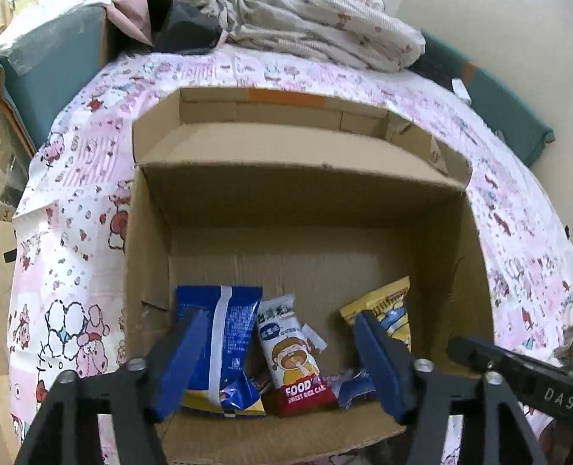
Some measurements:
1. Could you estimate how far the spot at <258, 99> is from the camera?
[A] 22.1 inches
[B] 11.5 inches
[B] 11.5 inches
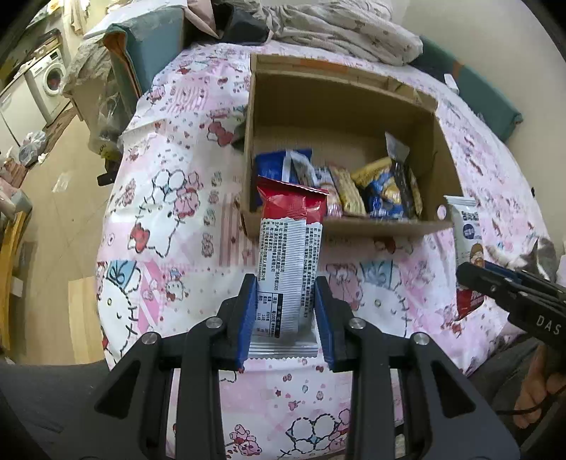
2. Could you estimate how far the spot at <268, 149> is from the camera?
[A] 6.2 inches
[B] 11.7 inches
[B] 11.7 inches
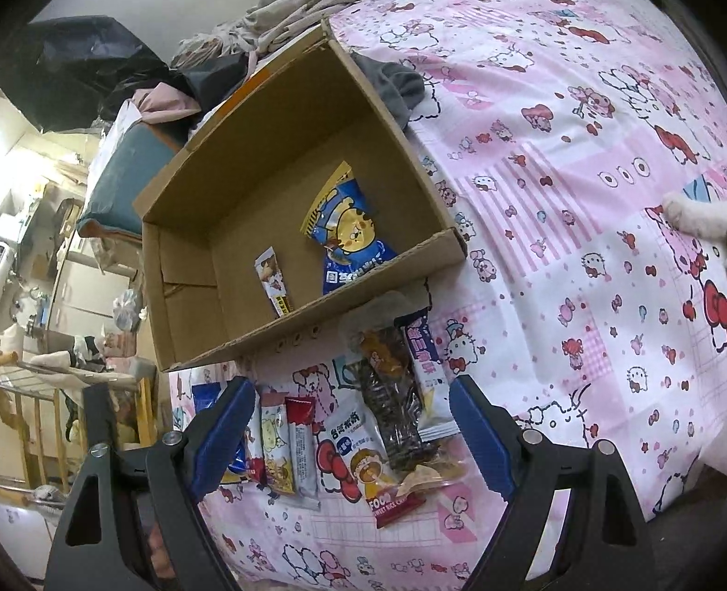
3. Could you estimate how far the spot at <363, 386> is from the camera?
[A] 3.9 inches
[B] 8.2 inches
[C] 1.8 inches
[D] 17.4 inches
[B] 8.2 inches
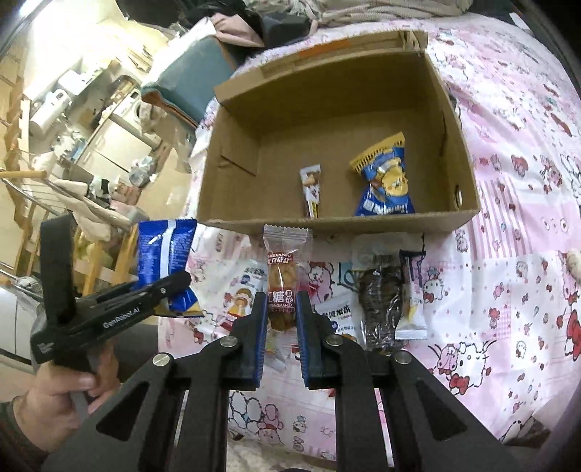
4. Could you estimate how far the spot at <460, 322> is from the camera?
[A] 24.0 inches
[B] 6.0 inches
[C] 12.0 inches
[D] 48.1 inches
[B] 6.0 inches
